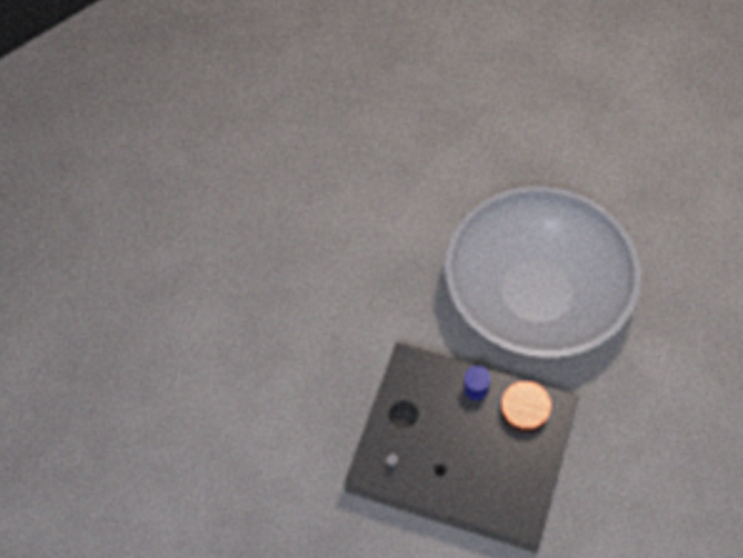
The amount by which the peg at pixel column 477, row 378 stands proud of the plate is 19 mm.
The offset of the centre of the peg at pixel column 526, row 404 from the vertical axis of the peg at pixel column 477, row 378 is 36 mm.
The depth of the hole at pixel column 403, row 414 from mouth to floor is 18 mm.
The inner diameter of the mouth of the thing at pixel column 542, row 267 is 130 mm.
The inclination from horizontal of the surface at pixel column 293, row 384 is 0 deg.
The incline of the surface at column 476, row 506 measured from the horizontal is 0 deg.
